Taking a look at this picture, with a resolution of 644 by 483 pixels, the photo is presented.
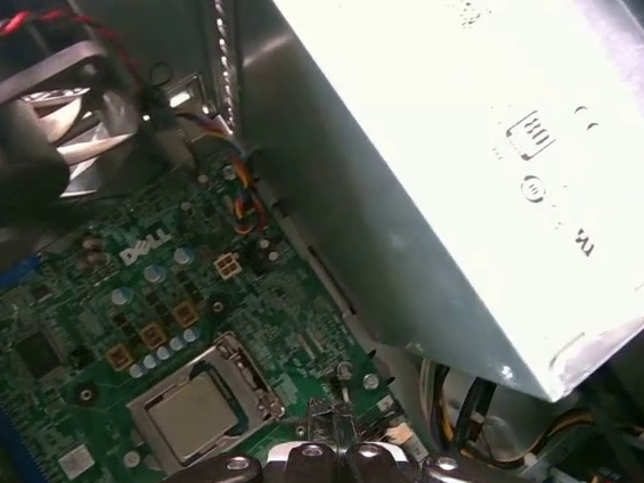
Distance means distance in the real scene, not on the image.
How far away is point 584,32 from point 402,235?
6.9 cm

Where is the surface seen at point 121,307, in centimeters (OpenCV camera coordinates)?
(-10.1, 3.3, 22.3)

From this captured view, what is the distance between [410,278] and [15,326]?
0.196 m

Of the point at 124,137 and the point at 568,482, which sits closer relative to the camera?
the point at 124,137

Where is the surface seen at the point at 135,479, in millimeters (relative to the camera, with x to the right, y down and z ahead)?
(-91, 115, 214)

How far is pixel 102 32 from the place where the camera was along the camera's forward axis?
0.364 feet

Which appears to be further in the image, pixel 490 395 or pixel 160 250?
pixel 490 395

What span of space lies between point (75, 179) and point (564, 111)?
0.166m

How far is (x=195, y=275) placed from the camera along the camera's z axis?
0.759 ft

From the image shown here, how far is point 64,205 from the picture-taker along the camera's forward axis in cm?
17.4

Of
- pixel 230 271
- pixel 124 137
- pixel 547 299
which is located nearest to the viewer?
pixel 547 299

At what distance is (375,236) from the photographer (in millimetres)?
143

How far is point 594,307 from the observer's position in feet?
0.346

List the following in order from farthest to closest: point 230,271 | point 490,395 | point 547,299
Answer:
point 490,395 > point 230,271 > point 547,299

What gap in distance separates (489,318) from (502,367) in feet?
0.063

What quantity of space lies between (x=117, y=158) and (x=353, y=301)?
0.442 feet

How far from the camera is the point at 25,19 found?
0.290 ft

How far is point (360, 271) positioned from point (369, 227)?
4.9 centimetres

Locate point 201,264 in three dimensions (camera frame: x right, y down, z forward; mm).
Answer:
(-63, 12, 232)

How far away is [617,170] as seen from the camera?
0.111m

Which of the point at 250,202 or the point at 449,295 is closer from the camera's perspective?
the point at 449,295

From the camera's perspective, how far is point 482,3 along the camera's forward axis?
111 mm

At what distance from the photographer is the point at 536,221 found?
0.348 feet
